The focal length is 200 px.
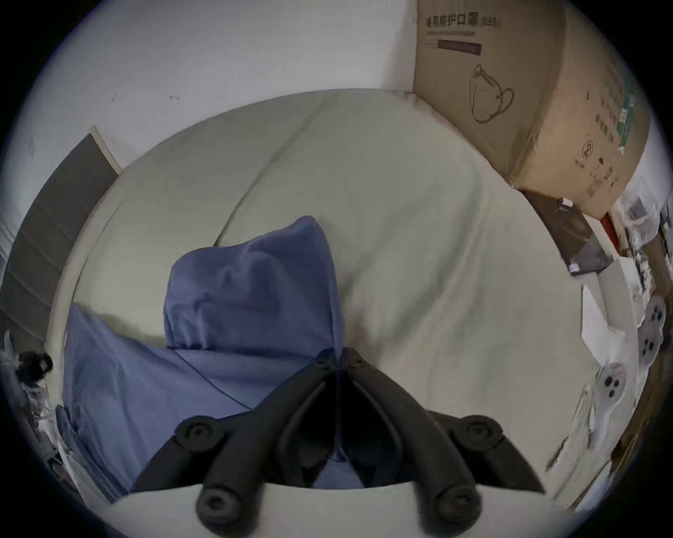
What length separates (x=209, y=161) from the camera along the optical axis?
0.29 metres

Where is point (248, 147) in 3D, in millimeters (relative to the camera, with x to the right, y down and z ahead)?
(-159, -219, 294)

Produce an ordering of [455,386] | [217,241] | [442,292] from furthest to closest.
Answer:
[217,241] → [442,292] → [455,386]

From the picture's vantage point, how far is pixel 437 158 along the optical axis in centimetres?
24.3

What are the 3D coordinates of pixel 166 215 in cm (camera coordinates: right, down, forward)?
(-26.2, -8.3, 22.6)

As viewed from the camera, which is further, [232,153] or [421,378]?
[232,153]

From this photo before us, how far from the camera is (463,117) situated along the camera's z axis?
0.968 ft

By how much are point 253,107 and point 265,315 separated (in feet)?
2.30

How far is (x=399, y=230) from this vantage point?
179 mm

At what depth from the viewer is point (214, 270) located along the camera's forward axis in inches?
6.56

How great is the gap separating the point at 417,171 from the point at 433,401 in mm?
253

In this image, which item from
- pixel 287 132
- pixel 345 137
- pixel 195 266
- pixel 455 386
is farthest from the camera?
pixel 287 132

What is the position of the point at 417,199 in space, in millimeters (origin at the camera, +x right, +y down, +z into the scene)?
(89, -77, 199)

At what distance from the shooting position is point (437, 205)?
0.637 ft

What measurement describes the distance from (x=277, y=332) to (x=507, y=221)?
28.2cm

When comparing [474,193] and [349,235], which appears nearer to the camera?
[349,235]

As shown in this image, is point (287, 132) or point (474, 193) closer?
point (474, 193)

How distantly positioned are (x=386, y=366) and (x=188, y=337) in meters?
0.17

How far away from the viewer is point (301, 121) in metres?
0.34

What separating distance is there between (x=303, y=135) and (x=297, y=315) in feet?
1.01

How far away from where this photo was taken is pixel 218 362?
0.13 meters

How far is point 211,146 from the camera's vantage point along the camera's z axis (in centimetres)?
33.3

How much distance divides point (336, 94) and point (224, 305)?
2.153ft
